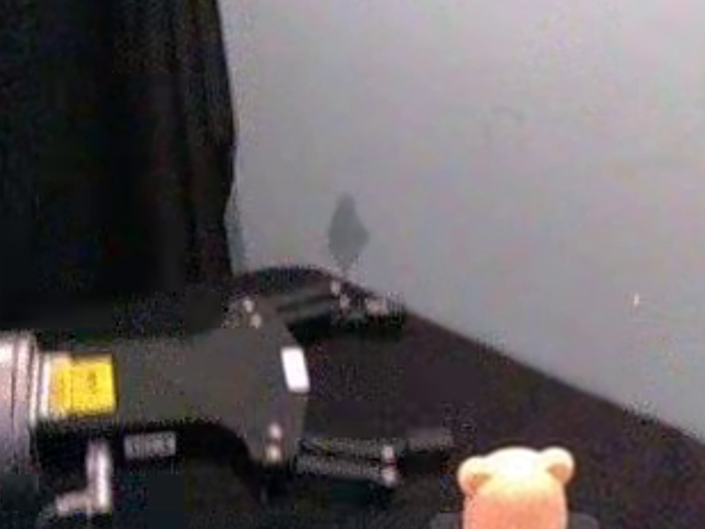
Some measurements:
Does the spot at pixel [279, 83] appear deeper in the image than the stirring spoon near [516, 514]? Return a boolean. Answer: true
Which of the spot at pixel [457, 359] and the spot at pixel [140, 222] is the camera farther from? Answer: spot at pixel [140, 222]
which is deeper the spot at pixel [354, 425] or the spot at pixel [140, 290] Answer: spot at pixel [140, 290]
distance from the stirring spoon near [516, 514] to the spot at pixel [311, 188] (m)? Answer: 0.748
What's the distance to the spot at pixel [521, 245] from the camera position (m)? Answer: 0.646
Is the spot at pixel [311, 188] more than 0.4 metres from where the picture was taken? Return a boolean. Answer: true
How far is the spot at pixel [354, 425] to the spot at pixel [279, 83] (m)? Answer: 0.409
